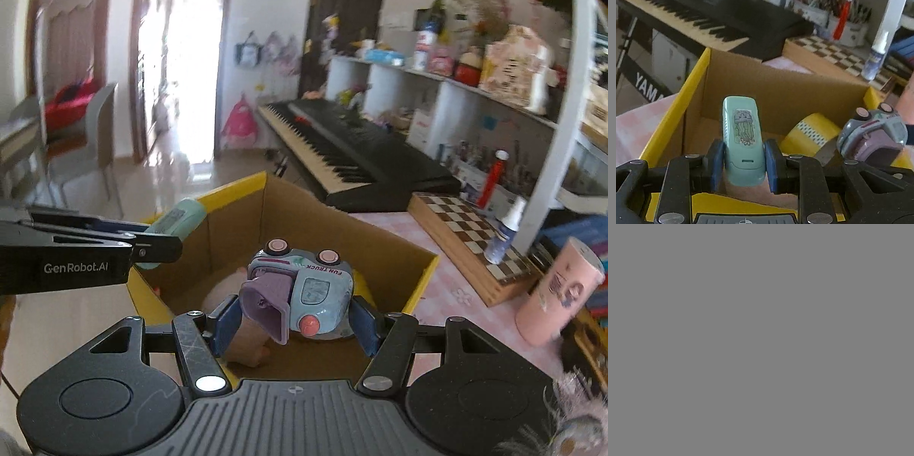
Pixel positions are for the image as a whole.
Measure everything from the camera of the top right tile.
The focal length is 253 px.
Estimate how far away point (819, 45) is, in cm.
64.9
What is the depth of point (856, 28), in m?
0.774
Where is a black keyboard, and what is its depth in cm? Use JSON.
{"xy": [704, 9], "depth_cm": 76.7}
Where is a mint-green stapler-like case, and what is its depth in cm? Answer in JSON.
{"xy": [743, 138], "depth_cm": 13.9}
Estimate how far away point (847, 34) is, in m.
0.781
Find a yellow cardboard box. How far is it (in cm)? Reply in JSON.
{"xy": [665, 138], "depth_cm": 19.5}
